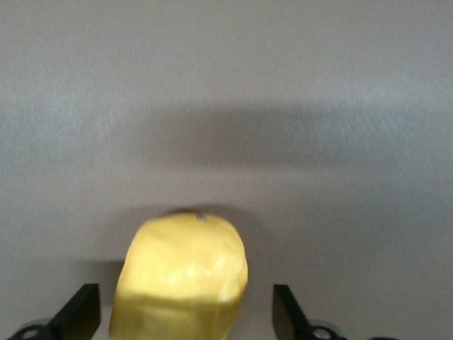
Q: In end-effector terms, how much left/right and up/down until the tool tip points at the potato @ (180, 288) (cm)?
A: left: 0.0, up: 2.4
